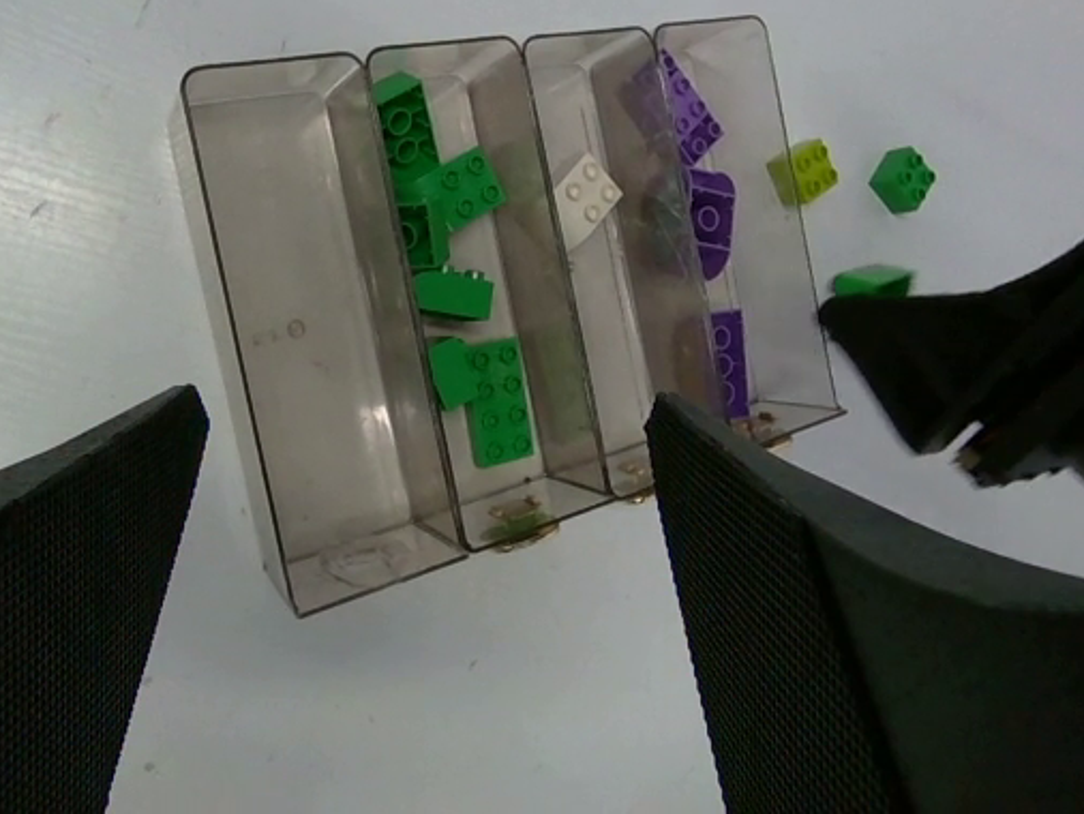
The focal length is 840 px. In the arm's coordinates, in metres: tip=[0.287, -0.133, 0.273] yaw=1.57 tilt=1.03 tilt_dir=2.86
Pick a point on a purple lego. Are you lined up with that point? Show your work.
Purple lego: pixel (727, 330)
Where the gripper would land if it went straight down: (206, 384)
Gap right in the image ≈ 0.286 m
Gap up in the image ≈ 0.034 m
Image right, in the arm's axes = (cos(yaw), sin(yaw)) = (cos(1.57), sin(1.57)) = (0.001, 1.000)
Image up, in the arm's axes = (-sin(yaw), cos(yaw)) = (-1.000, 0.001)
Move = gap right × image right + gap up × image up = 0.286 × (0.001, 1.000) + 0.034 × (-1.000, 0.001) = (-0.034, 0.286) m
New position = tip + move = (0.287, -0.133) + (-0.034, 0.286) = (0.253, 0.153) m
Distance to move = √((-0.034)² + 0.286²) = 0.288 m
Lined up (within 0.02 m)? 0.288 ≥ 0.02, so no
